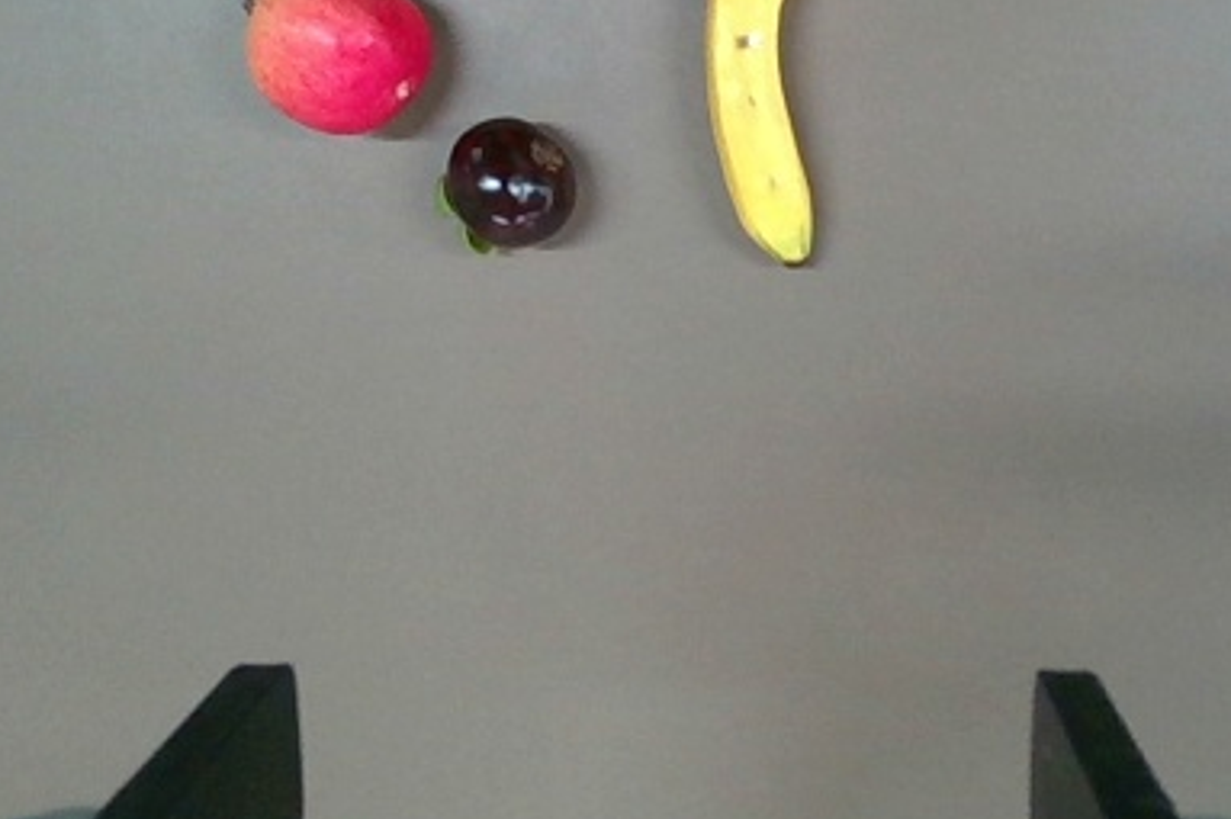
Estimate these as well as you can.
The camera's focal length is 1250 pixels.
Which object is larger in real-world size, the dark fruit at x=509, y=184 or the plain pinkish-red round fruit at x=335, y=40?
a: the dark fruit
b: the plain pinkish-red round fruit
=> b
For moving the plain pinkish-red round fruit at x=335, y=40 to the dark fruit at x=509, y=184, state the direction in the image: up or down.
a: down
b: up
=> a
